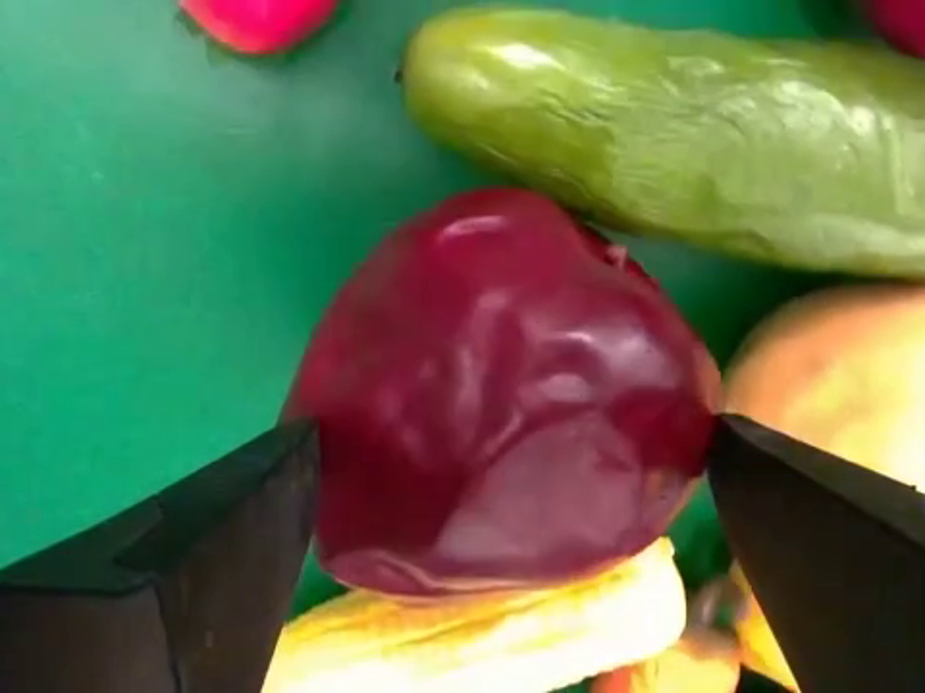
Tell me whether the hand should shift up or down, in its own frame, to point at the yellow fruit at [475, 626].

In the gripper's own frame, the vertical direction toward the yellow fruit at [475, 626] is down.

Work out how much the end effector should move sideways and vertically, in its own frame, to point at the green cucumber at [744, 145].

The gripper should go 1.5 in right and 2.0 in up.

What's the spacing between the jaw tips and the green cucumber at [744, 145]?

About 2.6 in straight-line.

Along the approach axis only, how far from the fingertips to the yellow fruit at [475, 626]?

The yellow fruit at [475, 626]: 0.9 in.

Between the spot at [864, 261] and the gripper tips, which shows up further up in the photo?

The spot at [864, 261] is further up in the photo.

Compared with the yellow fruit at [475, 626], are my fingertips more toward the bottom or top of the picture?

The fingertips are nearer the top of the picture than the yellow fruit at [475, 626].

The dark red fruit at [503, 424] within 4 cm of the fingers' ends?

yes

